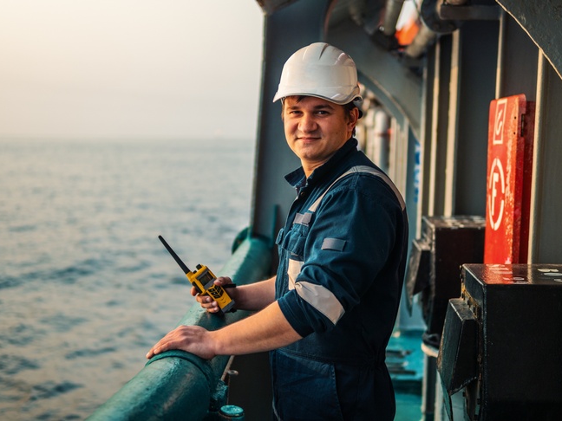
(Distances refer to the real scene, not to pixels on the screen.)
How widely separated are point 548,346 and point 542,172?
62 centimetres

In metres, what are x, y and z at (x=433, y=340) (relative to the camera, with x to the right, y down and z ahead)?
(0.83, 0.70, 4.00)

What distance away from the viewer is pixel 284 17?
4109mm

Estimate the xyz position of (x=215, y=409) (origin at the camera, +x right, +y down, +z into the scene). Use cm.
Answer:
(-19, 56, 209)

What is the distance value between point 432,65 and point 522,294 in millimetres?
4196

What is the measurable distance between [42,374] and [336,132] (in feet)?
70.4

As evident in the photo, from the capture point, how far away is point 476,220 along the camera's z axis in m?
3.97

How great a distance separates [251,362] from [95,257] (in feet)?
137

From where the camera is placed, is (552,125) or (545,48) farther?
(552,125)

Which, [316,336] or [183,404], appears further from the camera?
[316,336]

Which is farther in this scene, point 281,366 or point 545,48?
point 281,366

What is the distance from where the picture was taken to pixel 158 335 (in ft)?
87.1

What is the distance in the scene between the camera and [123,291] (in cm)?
3428

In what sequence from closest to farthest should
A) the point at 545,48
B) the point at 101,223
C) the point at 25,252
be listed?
the point at 545,48
the point at 25,252
the point at 101,223

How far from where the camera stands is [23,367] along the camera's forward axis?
77.6 ft

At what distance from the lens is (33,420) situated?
722 inches

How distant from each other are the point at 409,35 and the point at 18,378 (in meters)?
19.0

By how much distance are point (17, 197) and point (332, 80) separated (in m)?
72.0

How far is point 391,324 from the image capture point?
7.46 ft

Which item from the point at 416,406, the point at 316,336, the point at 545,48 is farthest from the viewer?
the point at 416,406

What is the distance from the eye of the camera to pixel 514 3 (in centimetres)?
184

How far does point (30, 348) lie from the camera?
25635mm

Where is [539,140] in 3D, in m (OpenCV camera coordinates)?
(0.84, -0.23, 2.38)
